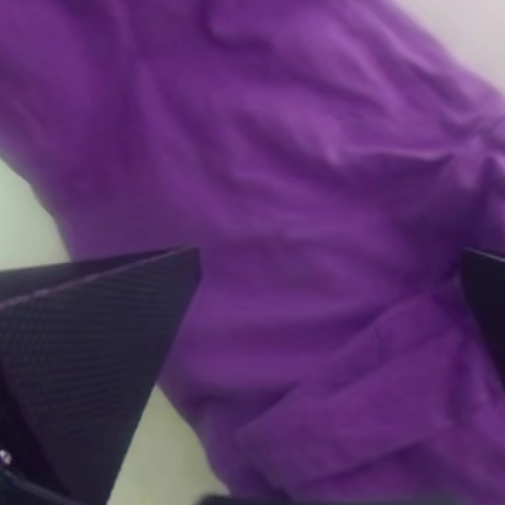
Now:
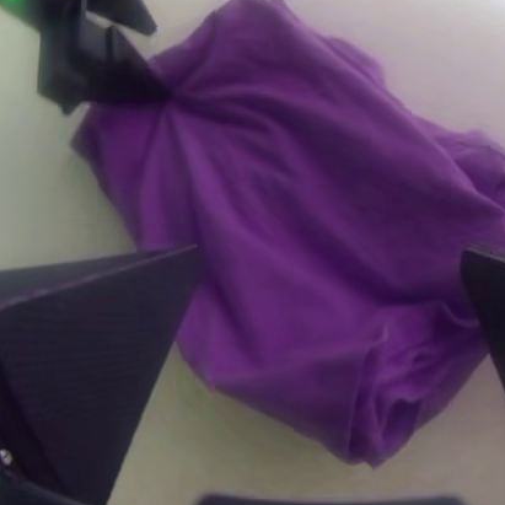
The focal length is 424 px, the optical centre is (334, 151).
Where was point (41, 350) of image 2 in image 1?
on the gripper
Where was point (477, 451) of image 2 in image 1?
out of view
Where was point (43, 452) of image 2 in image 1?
on the gripper
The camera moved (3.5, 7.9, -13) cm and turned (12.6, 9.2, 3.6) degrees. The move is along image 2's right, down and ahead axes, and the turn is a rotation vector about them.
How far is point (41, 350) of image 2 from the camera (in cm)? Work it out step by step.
Match in image 1: it moves with the camera, so can't triangulate
Depth: about 4.5 cm
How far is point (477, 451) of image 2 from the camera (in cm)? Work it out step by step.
Match in image 1: out of view, so can't triangulate
Depth: about 18.8 cm
